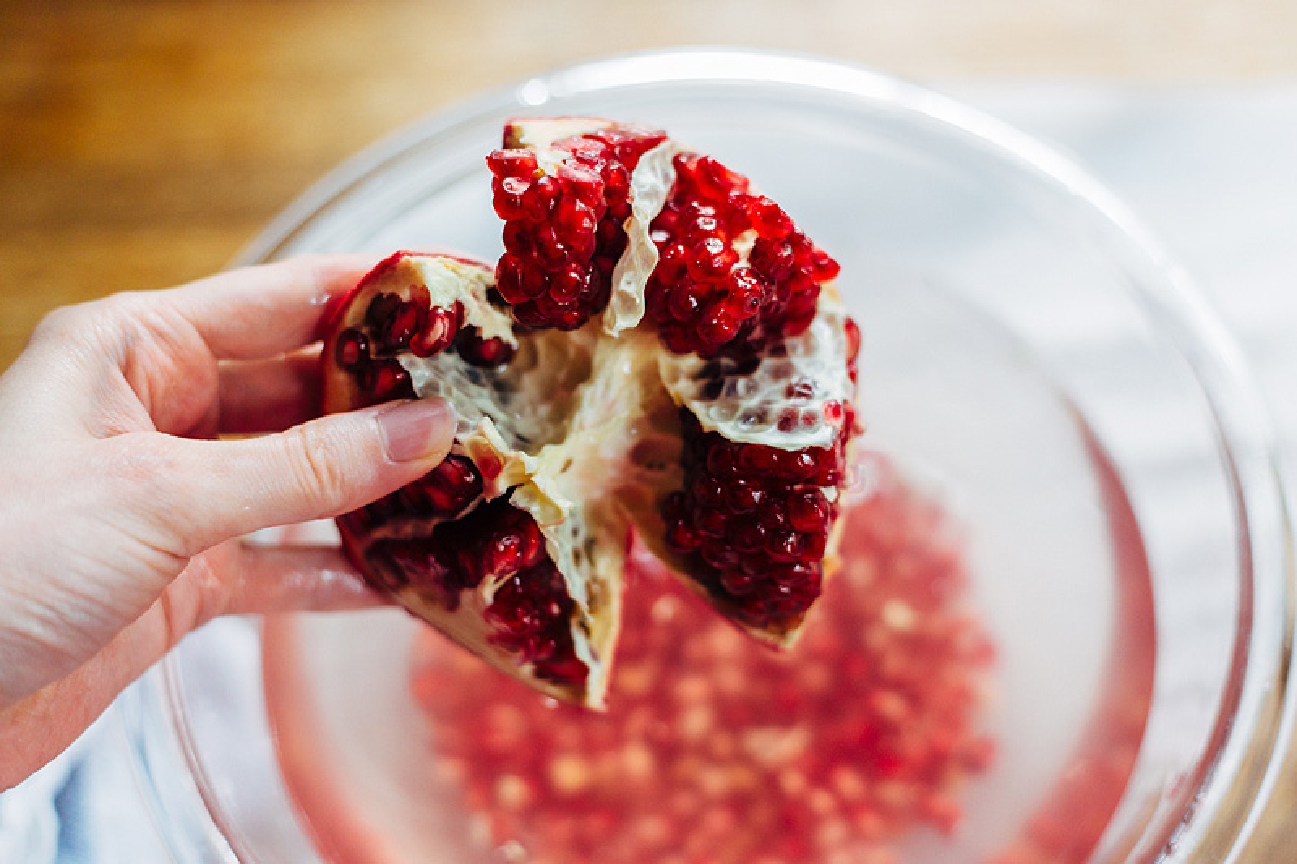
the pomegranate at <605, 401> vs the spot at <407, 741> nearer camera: the pomegranate at <605, 401>
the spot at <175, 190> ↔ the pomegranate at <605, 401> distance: 16.6 centimetres
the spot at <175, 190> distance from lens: 40.1 centimetres
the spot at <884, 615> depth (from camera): 35.9 centimetres
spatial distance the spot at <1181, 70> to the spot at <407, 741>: 24.8 centimetres
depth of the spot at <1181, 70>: 40.2 centimetres
